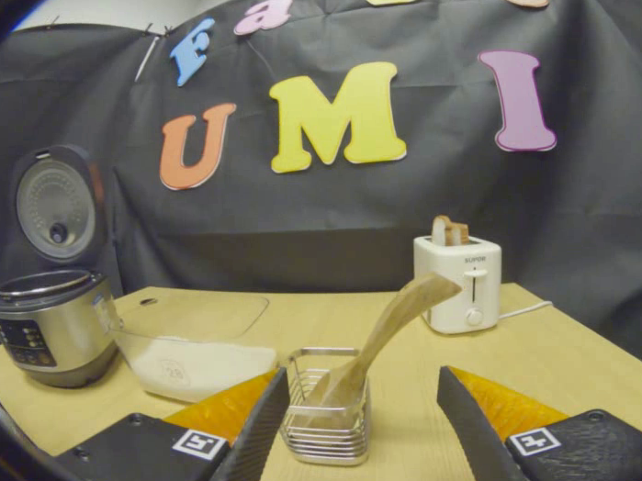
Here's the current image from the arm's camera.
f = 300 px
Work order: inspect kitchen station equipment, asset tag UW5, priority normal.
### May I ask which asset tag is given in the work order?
The asset tag given in the work order is UW5.

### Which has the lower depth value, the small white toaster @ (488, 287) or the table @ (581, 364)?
table

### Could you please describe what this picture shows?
A robot gripper faces a light wooden table holding an open cooker, a clear container, a wire basket with a wooden utensil and a white toaster with bread, in front of a black backdrop with colourful letters.

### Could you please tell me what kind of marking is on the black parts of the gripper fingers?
Black-and-white square markers

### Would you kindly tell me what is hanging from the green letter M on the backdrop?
The letter M is actually yellow, and nothing is hanging from it.

